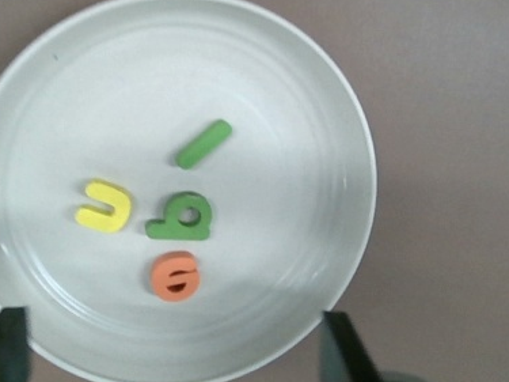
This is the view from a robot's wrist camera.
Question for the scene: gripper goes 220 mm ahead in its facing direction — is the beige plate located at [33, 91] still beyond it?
No

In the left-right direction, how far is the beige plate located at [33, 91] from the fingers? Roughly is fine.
Left: 7 cm

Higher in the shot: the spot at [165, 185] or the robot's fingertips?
The spot at [165, 185]

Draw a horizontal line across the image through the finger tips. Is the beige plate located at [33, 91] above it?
Yes

